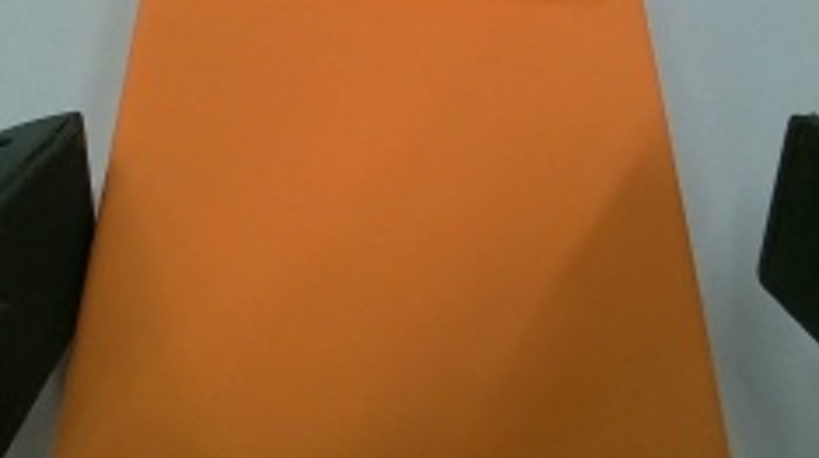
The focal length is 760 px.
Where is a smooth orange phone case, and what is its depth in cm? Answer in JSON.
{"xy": [390, 375], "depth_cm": 7.7}
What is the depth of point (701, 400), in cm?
8.7
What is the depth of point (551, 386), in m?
0.088
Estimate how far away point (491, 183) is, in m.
0.099
